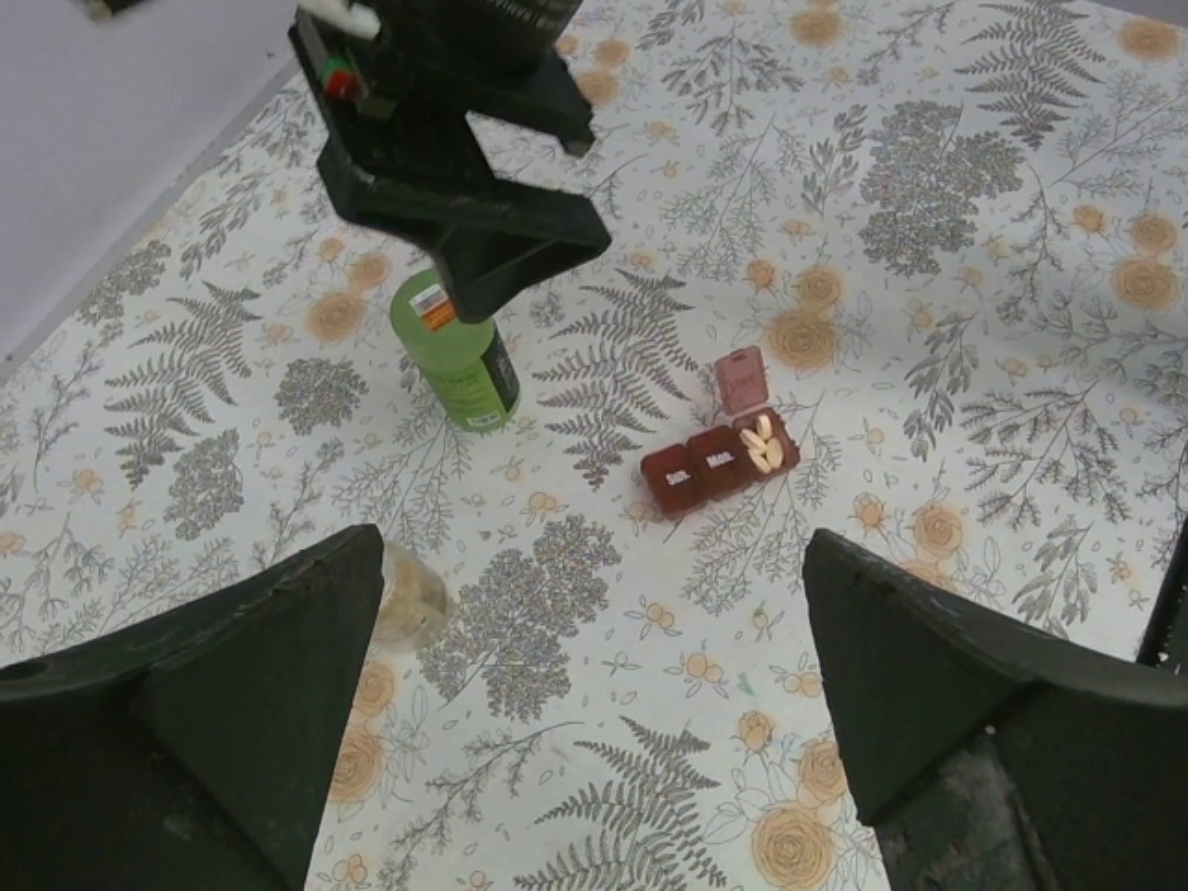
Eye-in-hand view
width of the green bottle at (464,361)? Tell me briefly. Probably around 47 mm.
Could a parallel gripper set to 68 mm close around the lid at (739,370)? Yes.
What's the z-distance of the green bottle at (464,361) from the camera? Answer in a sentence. I'd say 377 mm.
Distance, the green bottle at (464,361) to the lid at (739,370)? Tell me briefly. Around 152 mm.
